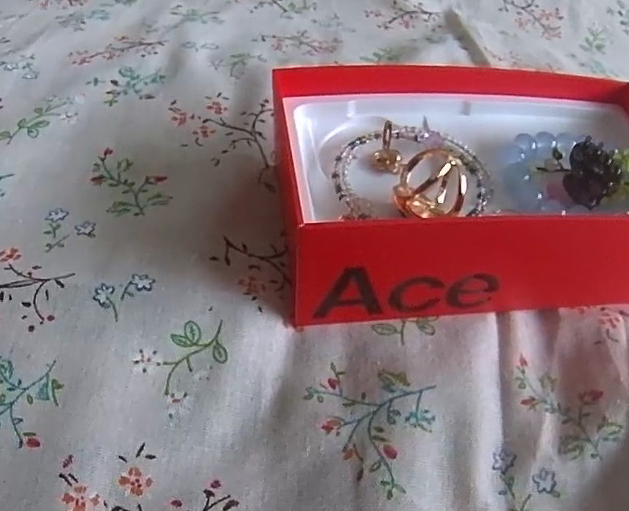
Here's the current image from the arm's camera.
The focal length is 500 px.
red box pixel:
(x=509, y=273)
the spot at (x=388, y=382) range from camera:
0.21 metres.
